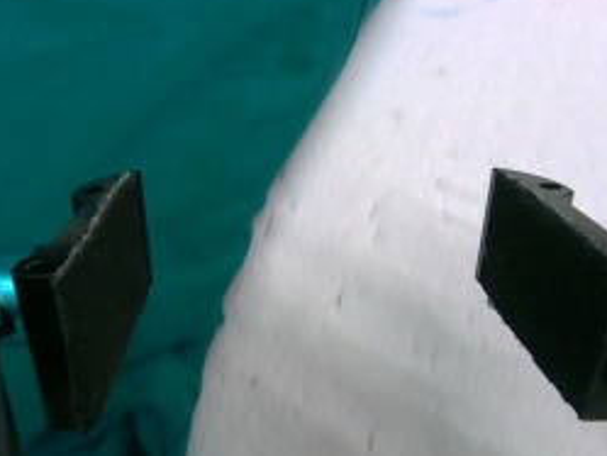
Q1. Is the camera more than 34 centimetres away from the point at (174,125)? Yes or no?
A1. no

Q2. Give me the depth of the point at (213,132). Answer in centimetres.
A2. 15.4

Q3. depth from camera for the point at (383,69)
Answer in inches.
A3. 6.7

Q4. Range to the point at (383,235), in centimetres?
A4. 13.9

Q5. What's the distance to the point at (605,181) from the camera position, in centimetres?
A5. 14.2

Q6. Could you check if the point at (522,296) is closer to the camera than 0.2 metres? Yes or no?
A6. yes

